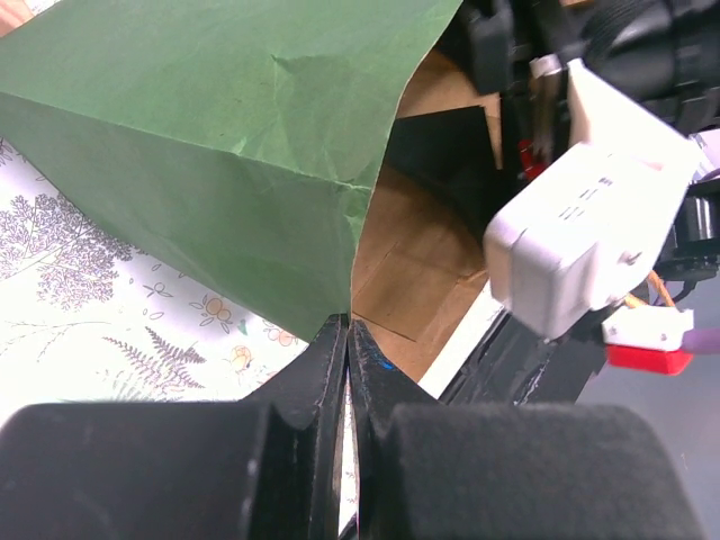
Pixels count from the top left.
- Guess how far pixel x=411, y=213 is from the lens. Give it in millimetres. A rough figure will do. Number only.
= 233
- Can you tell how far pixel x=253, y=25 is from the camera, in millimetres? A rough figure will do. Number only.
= 145
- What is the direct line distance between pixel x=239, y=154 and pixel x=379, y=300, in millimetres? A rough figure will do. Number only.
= 122
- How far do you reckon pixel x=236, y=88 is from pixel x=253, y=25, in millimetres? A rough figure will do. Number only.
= 29
